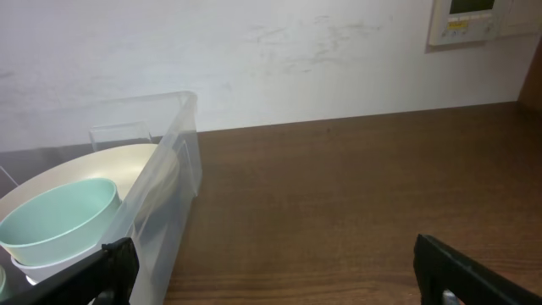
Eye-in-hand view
(1) Depth estimate for the white wall at <253, 58>, please. I need it in cm. Write "N/A" for anything that's not in the picture.
Solution: Approximately 55.6 centimeters.
(2) Work out how far the surface at <302, 130> is from the camera's viewpoint. I need it in cm.
Solution: Maybe 58.2 centimeters.
(3) Where in the image do you see the control panel, and how far from the camera (in cm)? Write "N/A" for anything that's not in the picture.
Solution: <461, 20>, 50.4 centimeters
